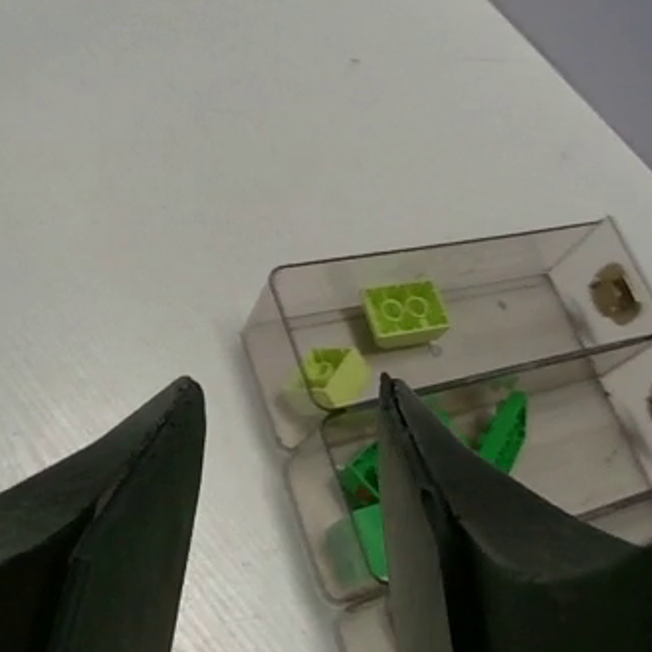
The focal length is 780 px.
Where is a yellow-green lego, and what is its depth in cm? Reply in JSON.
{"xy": [407, 314], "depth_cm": 44.0}
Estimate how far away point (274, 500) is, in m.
0.388
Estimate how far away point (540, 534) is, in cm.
7.6
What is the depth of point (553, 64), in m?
0.635
